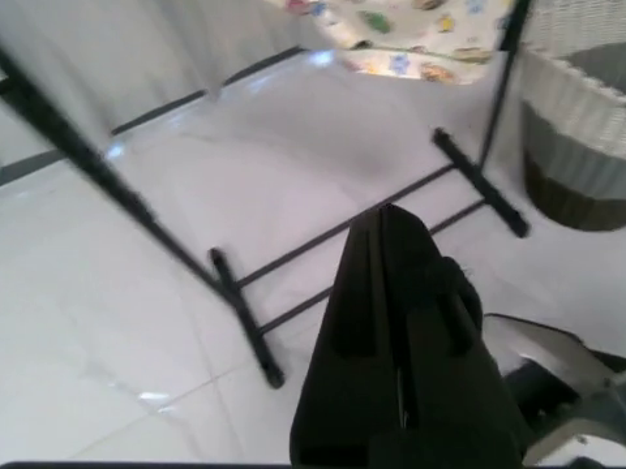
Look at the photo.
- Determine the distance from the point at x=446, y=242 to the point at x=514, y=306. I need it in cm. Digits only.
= 22.8
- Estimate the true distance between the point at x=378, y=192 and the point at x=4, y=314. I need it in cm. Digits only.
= 107.4
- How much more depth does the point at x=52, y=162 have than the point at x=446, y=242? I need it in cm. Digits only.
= 36.0
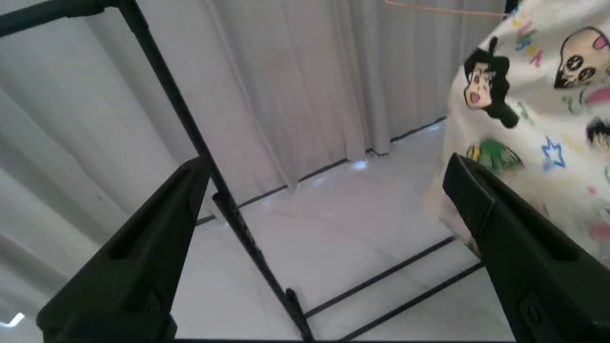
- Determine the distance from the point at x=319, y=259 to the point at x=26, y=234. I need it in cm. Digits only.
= 122.6
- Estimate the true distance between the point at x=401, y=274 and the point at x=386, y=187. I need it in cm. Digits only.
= 48.9
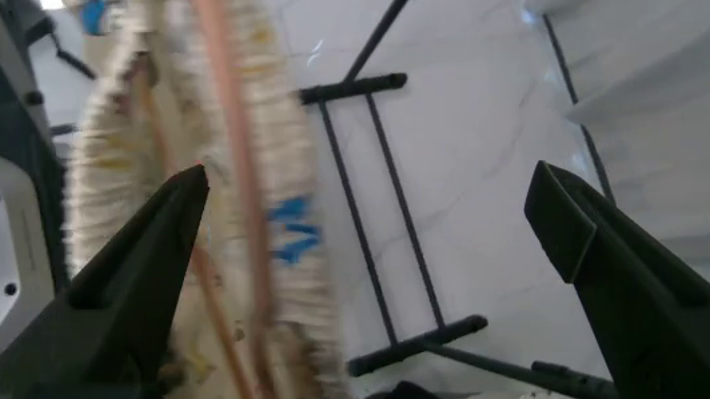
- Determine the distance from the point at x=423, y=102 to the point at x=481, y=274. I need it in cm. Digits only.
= 53.6
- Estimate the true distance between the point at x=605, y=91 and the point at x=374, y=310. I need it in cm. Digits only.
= 96.0
